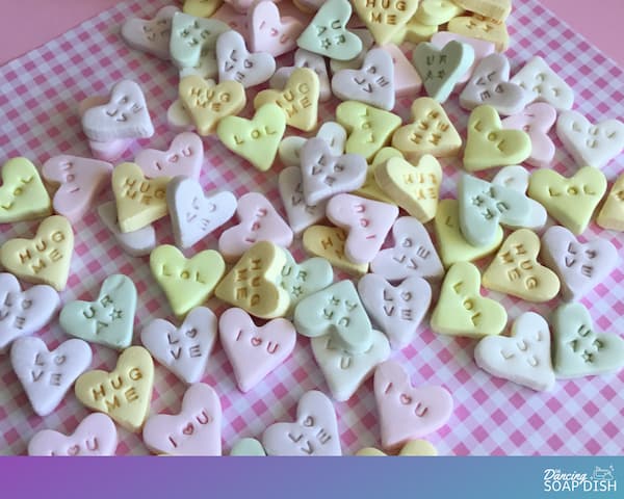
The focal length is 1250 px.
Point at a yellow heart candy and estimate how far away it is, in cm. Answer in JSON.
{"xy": [121, 389], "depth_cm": 35.5}
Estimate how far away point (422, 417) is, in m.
0.35
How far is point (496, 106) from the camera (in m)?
0.41
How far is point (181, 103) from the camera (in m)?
0.41
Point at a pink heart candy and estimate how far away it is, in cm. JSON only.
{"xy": [408, 405], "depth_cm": 35.5}
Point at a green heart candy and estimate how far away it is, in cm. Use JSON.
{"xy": [104, 314], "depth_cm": 36.7}
